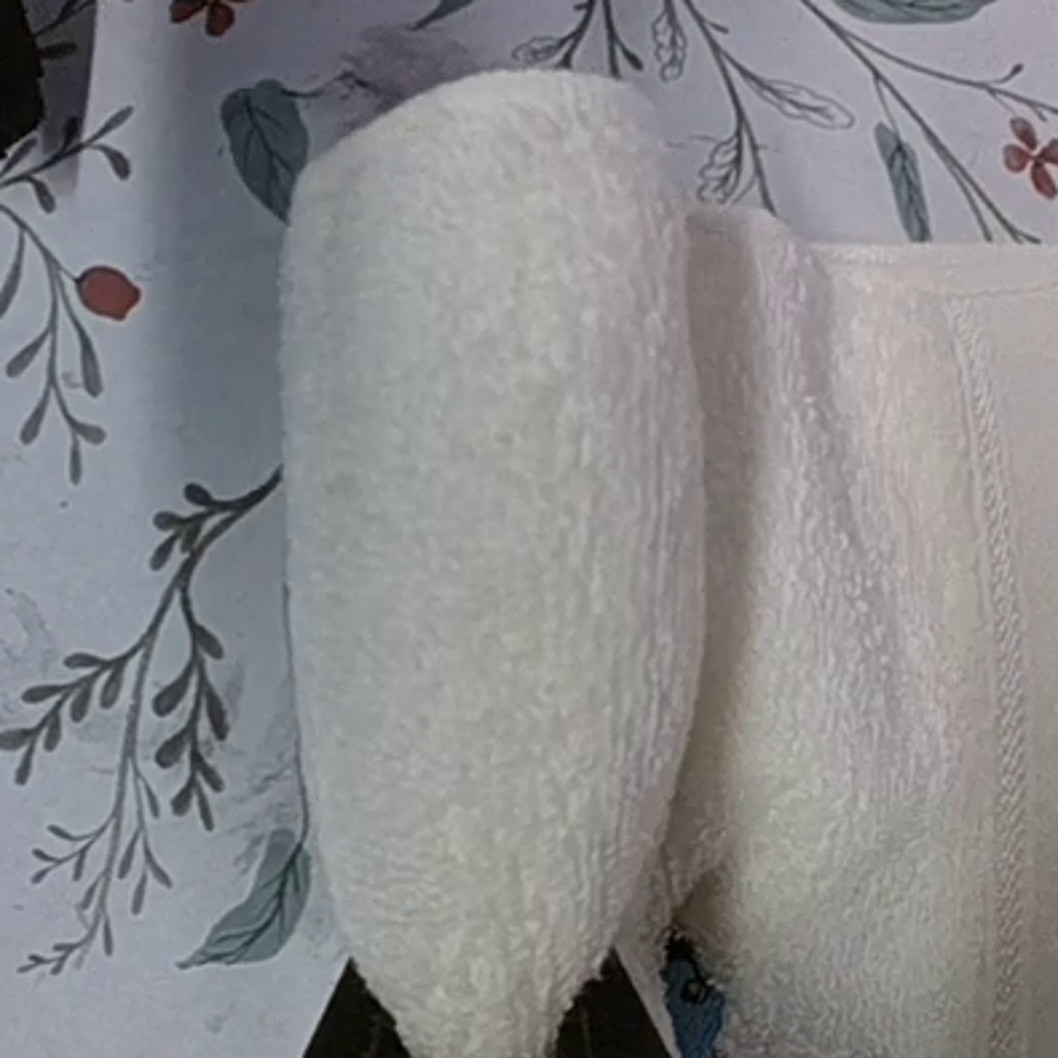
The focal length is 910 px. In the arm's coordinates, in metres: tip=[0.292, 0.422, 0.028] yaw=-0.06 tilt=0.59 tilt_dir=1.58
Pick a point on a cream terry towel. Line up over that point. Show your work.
Cream terry towel: pixel (941, 871)
Spot straight below the gripper: (491, 905)
Error right in the picture: about 0.057 m
Error up in the picture: about 0.004 m
Picture right, in the arm's axes = (cos(yaw), sin(yaw)) = (cos(-0.06), sin(-0.06)) = (0.998, -0.060)
Picture up, in the arm's axes = (-sin(yaw), cos(yaw)) = (0.060, 0.998)
Move = error right * picture right + error up * picture up = 0.057 * (0.998, -0.060) + 0.004 * (0.060, 0.998) = (0.057, 0.001) m
New position = tip + move = (0.292, 0.422) + (0.057, 0.001) = (0.349, 0.423) m
Length of the move = sqrt(0.057^2 + 0.001^2) = 0.057 m
Lined up to begin with (within 0.02 m)? 0.057 >= 0.02, so no
